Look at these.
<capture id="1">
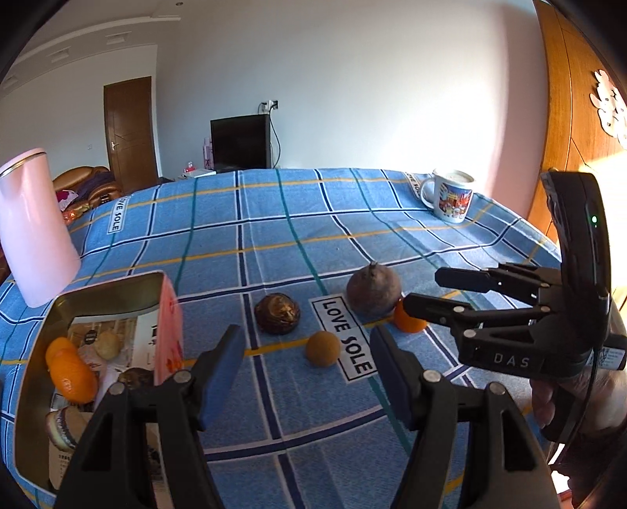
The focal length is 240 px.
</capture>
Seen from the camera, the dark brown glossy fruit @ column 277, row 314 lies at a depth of 19 centimetres.
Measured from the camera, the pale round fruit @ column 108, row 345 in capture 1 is 16 centimetres away.
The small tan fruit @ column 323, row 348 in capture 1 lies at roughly 16 centimetres from the camera.
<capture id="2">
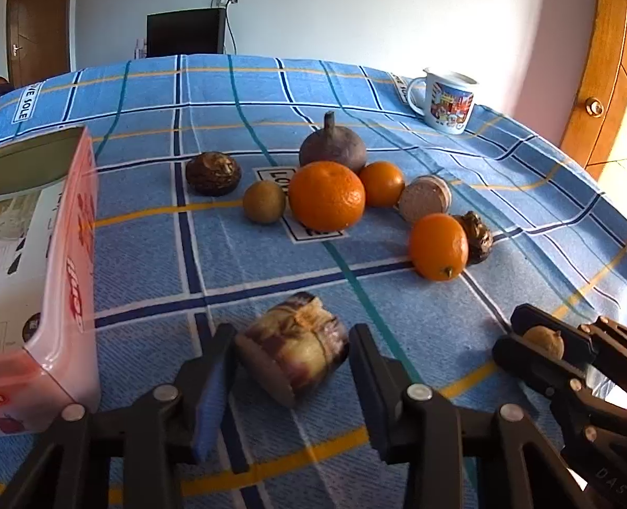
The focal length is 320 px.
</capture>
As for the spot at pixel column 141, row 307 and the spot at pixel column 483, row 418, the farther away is the spot at pixel column 141, row 307.
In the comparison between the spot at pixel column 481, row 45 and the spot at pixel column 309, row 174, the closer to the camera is the spot at pixel column 309, row 174.
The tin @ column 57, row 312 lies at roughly 7 centimetres from the camera.
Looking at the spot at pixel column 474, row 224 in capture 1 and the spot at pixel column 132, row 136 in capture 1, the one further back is the spot at pixel column 132, row 136 in capture 1.
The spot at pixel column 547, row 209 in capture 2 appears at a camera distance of 31 centimetres.
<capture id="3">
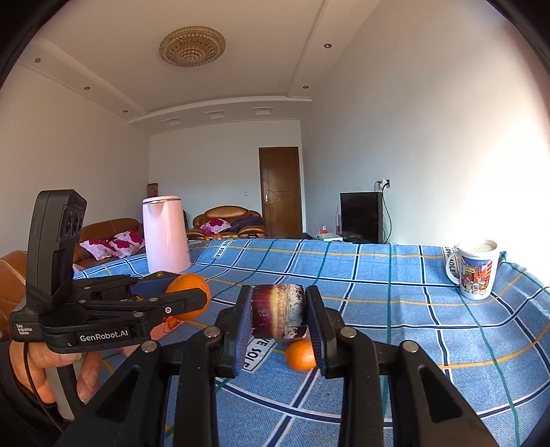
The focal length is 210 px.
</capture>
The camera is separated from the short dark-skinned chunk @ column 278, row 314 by 11 centimetres.
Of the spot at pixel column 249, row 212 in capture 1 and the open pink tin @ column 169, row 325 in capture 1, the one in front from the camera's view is the open pink tin @ column 169, row 325 in capture 1.
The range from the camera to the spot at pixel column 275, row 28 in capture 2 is 129 centimetres.
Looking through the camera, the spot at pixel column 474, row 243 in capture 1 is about 35 centimetres away.
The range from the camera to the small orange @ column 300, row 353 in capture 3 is 19 centimetres.
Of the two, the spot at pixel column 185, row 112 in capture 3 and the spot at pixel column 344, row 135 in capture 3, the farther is the spot at pixel column 185, row 112 in capture 3.
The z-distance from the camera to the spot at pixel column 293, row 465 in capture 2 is 9 centimetres.
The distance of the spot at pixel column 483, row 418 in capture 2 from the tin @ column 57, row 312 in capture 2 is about 13 centimetres.
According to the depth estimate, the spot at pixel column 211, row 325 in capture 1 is 20 centimetres from the camera.
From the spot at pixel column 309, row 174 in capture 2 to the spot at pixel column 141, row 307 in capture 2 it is 12 centimetres.
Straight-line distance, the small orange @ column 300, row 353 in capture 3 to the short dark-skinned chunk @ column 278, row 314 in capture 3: 12 centimetres.
